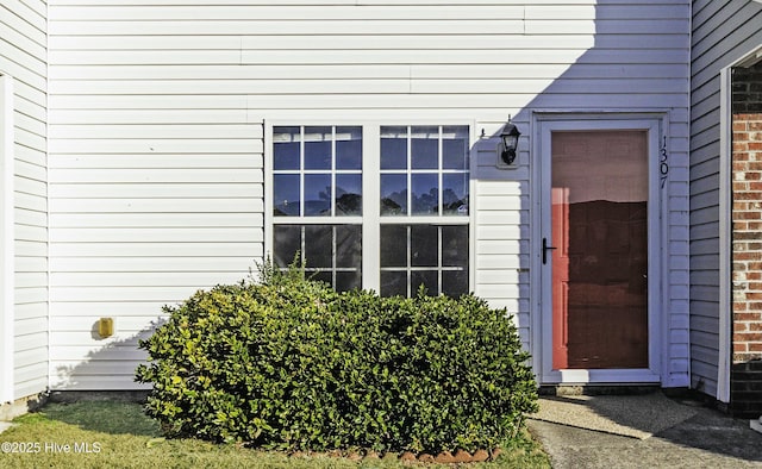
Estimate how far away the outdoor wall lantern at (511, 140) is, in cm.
559.0
